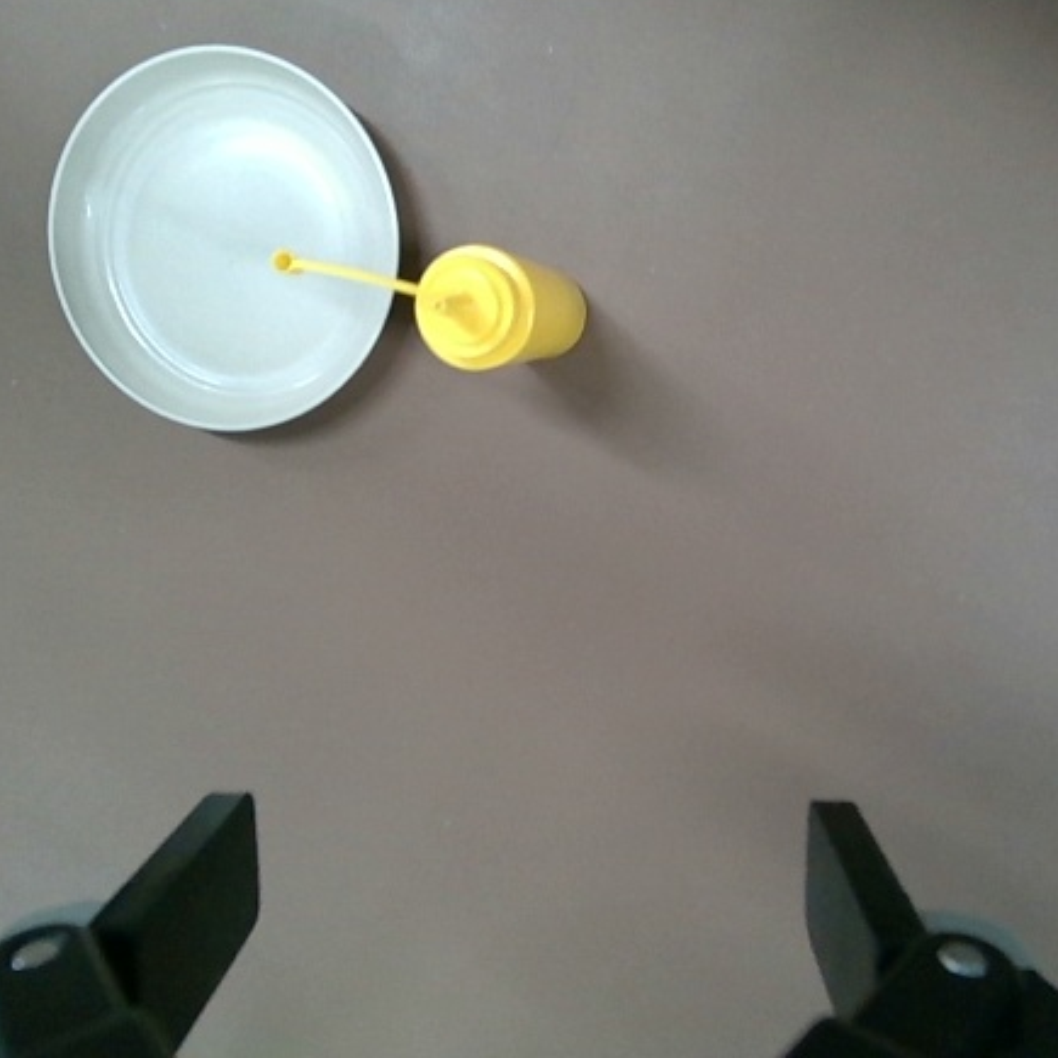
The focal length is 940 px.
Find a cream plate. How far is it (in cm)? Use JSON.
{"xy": [215, 159], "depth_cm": 50.7}
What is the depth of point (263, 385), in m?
0.515
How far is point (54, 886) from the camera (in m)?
0.595
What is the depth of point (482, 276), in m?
0.354
